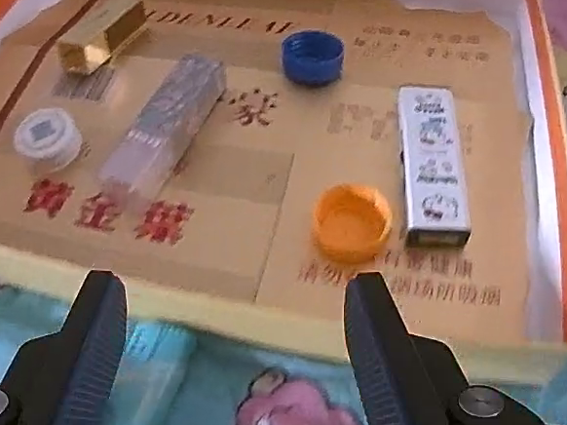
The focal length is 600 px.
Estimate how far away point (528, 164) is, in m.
0.244
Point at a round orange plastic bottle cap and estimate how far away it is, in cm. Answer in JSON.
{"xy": [350, 212], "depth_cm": 23.0}
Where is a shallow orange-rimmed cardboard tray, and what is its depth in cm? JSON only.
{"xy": [220, 256], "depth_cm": 22.8}
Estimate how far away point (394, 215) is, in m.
0.233
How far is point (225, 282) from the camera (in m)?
0.221
